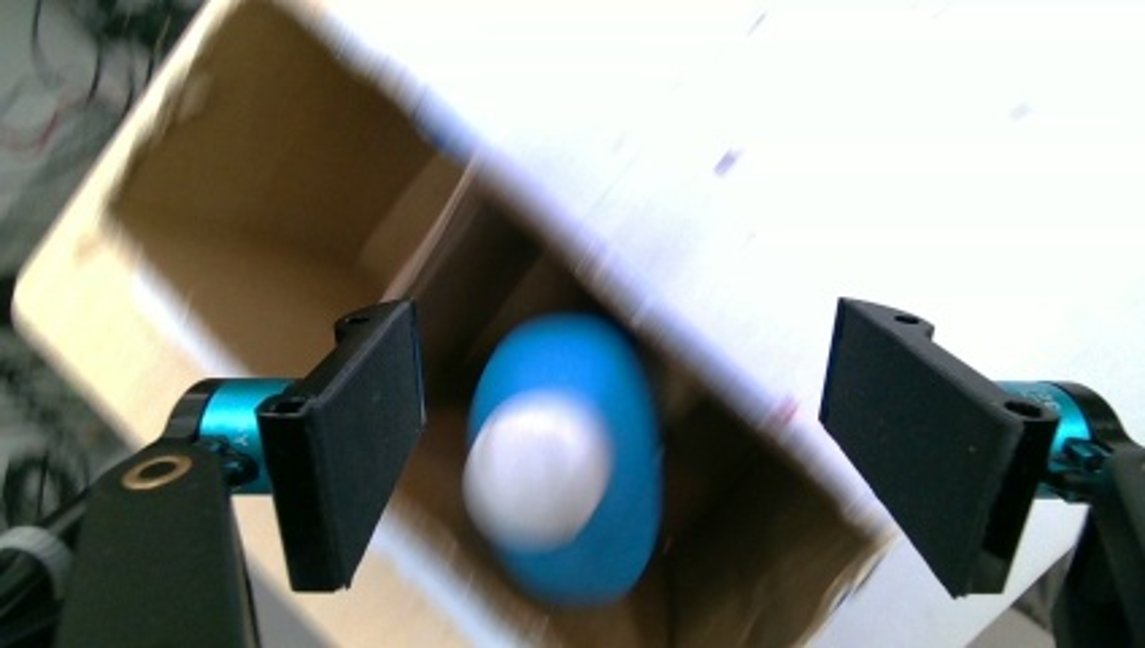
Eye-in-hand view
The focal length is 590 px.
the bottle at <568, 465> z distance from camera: 13 cm.
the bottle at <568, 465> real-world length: 9 cm.
